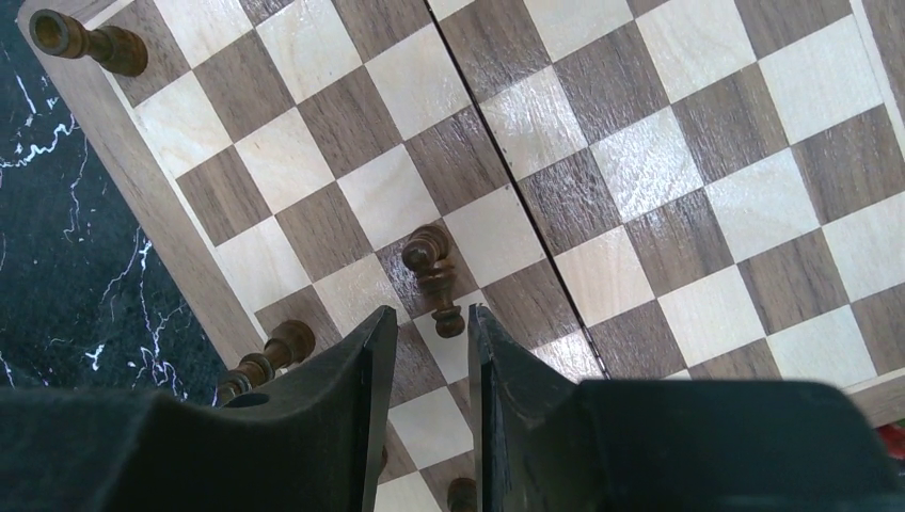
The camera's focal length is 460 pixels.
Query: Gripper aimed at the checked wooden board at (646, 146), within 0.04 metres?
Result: No.
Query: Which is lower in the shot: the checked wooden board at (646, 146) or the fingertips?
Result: The fingertips.
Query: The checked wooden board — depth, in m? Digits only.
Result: 0.159
